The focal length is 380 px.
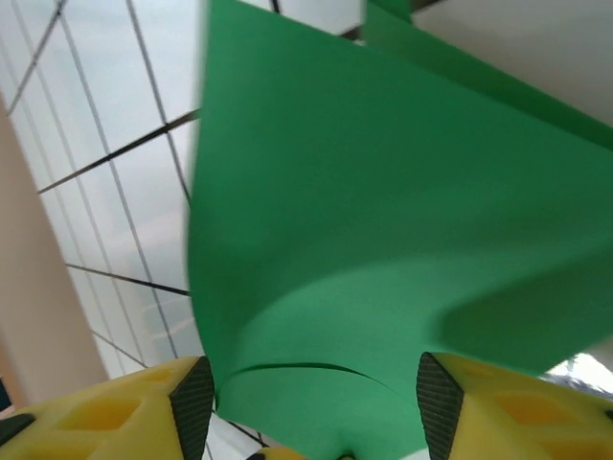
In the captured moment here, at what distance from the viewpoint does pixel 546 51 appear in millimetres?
78

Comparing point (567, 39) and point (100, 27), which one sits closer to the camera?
point (567, 39)

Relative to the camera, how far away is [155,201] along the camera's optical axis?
0.786 ft

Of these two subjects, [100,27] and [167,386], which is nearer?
[167,386]

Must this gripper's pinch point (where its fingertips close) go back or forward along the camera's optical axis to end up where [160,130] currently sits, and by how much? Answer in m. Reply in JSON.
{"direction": "forward", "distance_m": 0.113}

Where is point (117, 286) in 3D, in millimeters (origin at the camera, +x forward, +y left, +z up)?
(365, 183, -50)

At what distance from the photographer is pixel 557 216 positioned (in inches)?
3.28

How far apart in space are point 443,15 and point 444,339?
8.7 cm

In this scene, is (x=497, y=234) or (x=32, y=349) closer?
(x=497, y=234)

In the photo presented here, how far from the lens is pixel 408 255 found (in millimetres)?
106

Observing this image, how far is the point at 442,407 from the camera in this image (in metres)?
0.08

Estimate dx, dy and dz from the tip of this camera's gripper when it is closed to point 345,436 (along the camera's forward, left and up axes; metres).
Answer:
(0.067, -0.015, -0.052)

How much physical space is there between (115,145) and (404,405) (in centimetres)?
24.0

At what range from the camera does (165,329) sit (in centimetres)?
30.5

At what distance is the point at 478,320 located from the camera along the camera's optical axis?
104mm

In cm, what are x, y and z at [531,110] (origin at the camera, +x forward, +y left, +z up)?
(8.2, -4.9, 2.7)

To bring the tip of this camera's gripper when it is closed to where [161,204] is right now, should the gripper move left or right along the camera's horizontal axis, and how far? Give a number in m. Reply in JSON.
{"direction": "left", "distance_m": 0.092}

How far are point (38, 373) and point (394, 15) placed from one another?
704mm

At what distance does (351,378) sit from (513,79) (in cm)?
10.9

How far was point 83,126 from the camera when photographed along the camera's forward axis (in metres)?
0.29

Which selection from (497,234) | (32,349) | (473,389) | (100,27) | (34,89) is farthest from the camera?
(32,349)

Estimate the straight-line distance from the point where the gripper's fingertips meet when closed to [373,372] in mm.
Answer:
48

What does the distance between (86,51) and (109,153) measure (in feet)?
0.22

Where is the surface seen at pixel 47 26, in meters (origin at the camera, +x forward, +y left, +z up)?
(0.278, 0.192, 0.154)

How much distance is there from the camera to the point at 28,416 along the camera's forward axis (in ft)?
0.21

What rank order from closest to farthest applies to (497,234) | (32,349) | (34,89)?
(497,234)
(34,89)
(32,349)

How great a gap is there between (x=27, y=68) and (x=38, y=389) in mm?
481
